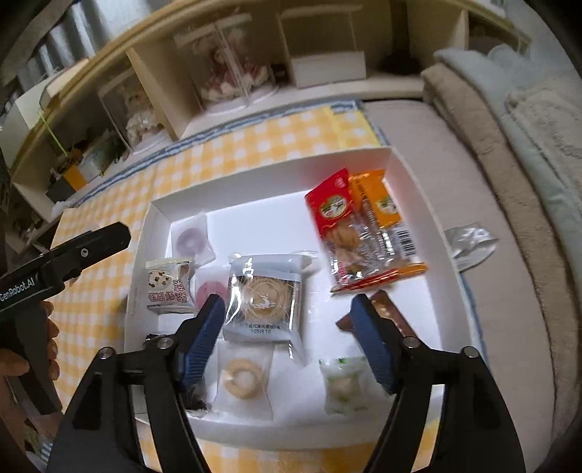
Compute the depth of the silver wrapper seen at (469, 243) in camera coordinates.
194 millimeters

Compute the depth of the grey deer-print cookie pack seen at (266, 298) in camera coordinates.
181 millimeters

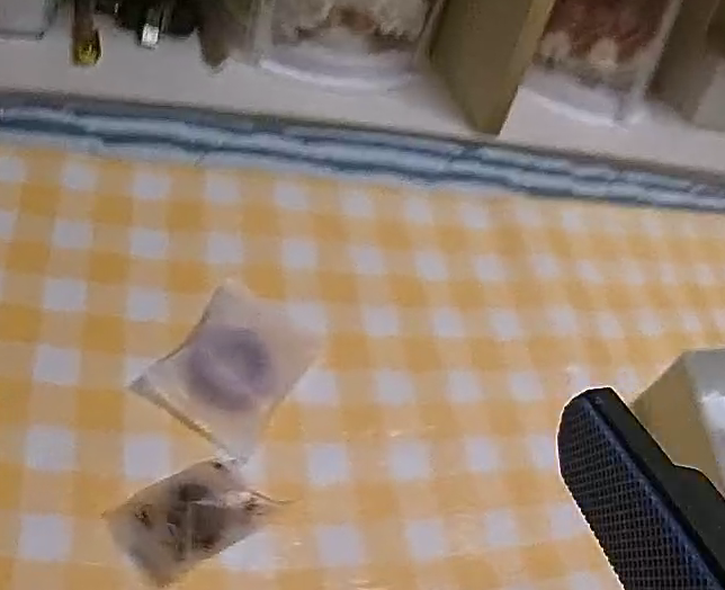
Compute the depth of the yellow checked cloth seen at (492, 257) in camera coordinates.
418 millimeters

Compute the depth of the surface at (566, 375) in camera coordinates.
382 millimeters

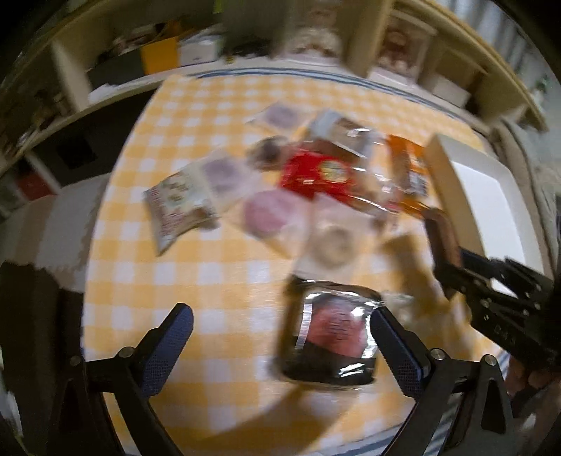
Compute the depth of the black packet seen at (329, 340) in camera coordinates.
136 millimeters

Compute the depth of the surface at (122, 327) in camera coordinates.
136 millimeters

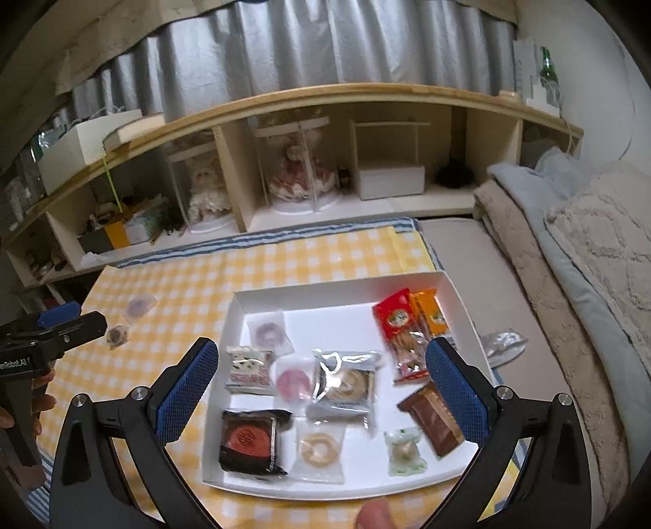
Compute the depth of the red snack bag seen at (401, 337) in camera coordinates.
282 millimeters

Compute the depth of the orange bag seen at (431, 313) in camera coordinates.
299 millimeters

